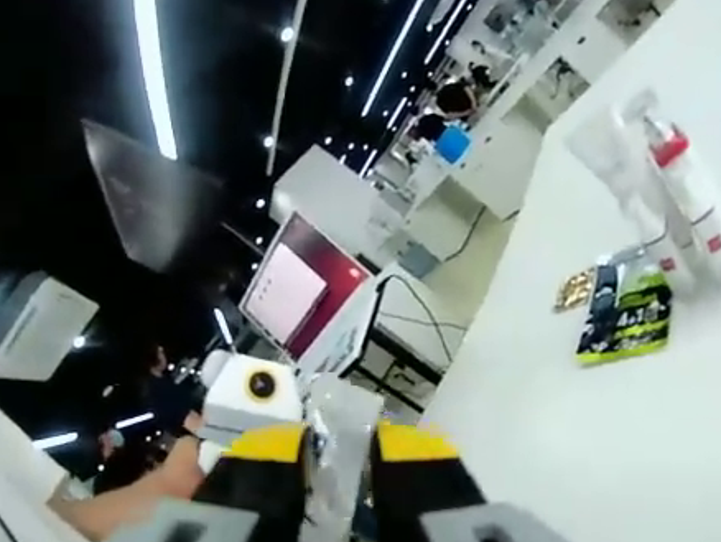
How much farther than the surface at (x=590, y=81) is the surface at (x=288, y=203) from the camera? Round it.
3.3 m.
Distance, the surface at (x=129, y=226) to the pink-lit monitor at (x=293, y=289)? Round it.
0.5 m.
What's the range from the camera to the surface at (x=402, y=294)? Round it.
2.3 m.
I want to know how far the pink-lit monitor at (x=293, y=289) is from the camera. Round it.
0.8 m.
